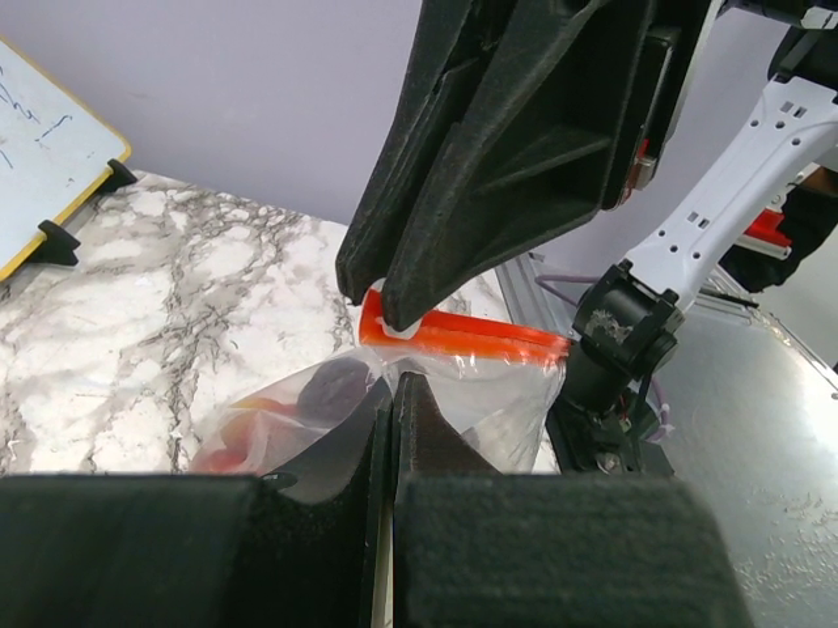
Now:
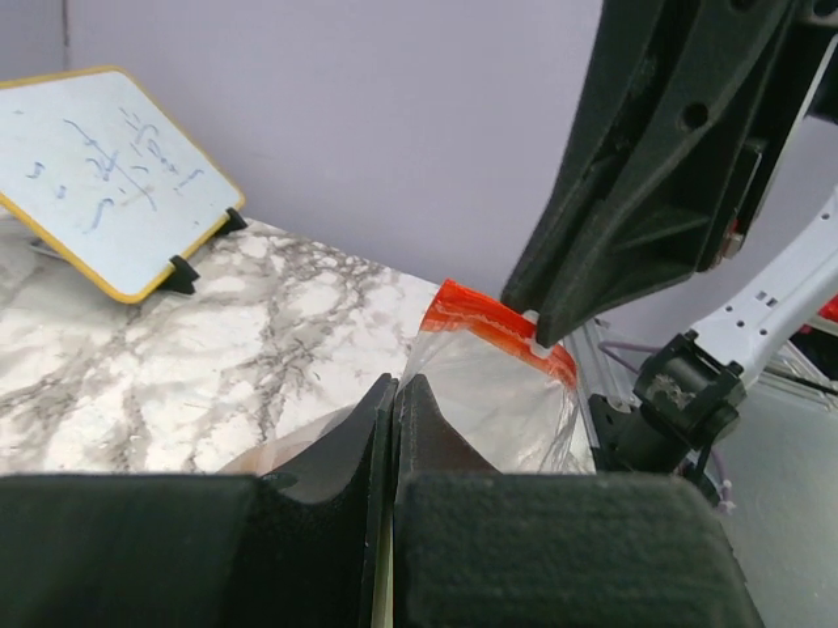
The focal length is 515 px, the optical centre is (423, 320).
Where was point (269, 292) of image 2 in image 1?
[171, 254]
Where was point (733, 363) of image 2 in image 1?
[669, 290]
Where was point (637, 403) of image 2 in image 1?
[576, 337]
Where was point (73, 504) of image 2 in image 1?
on the gripper
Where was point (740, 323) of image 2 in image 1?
[673, 248]
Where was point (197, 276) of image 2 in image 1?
[77, 243]
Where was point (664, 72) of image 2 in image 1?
moved
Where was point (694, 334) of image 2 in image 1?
[628, 264]
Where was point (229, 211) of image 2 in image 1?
[112, 163]
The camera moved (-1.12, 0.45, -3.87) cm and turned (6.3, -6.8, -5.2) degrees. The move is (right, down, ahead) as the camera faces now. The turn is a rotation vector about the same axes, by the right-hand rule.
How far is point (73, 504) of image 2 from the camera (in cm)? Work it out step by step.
Same point in image 1: it moves with the camera, so can't triangulate
Estimated depth ≈ 3.2 cm
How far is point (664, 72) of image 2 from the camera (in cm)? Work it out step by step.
Same point in image 1: it moved, so can't triangulate
Estimated depth ≈ 16.5 cm
